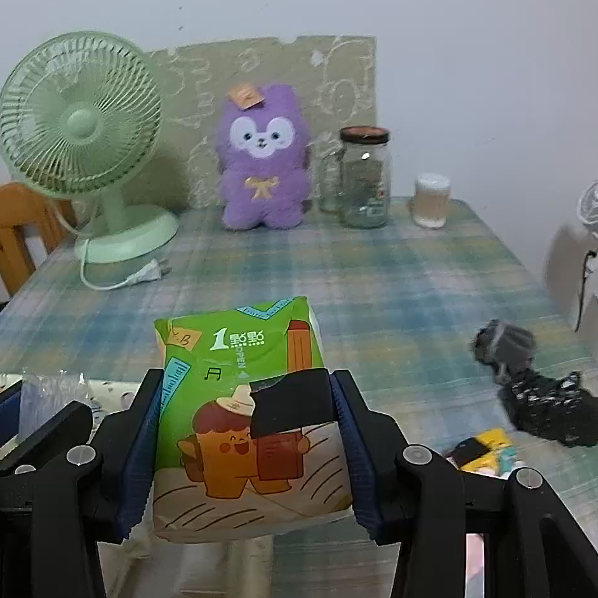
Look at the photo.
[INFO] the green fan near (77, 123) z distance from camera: 39.2 centimetres
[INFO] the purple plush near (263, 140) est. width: 12.5 centimetres
